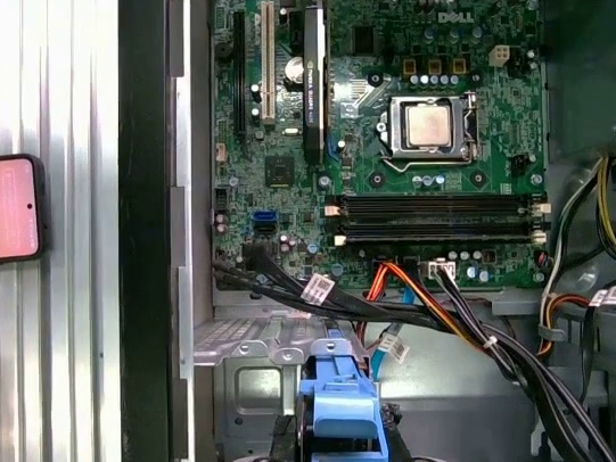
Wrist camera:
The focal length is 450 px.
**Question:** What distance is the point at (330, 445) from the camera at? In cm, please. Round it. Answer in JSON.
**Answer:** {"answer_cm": 12}

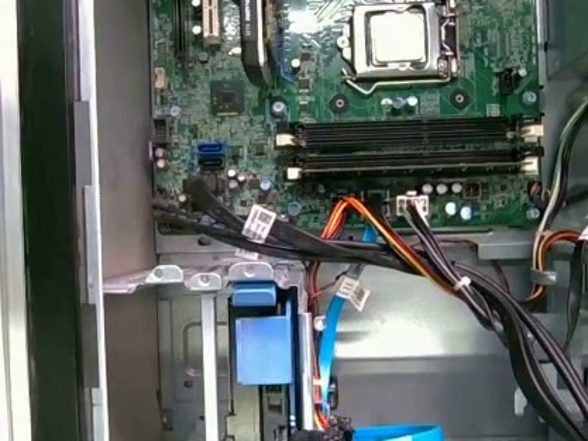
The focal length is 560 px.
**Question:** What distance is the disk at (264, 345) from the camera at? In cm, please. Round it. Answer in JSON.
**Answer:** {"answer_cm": 22}

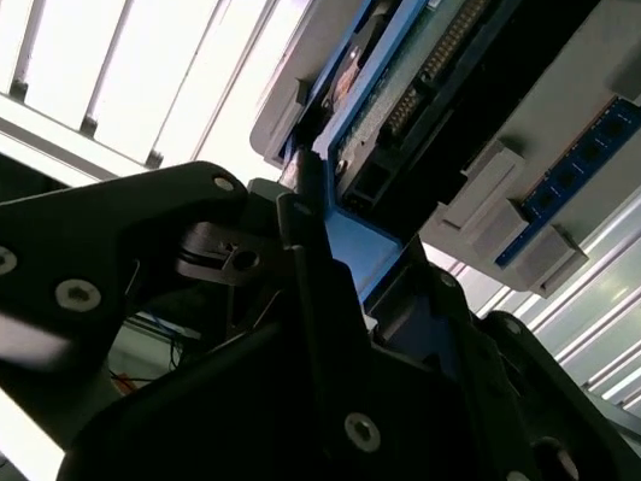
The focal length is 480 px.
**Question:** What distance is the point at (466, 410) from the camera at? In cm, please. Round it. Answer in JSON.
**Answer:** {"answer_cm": 8}

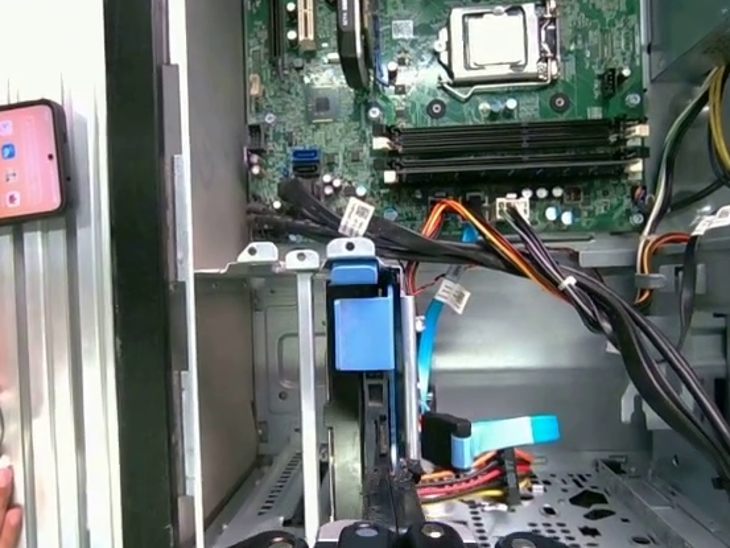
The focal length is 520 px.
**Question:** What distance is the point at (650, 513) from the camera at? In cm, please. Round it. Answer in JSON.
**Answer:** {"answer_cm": 25}

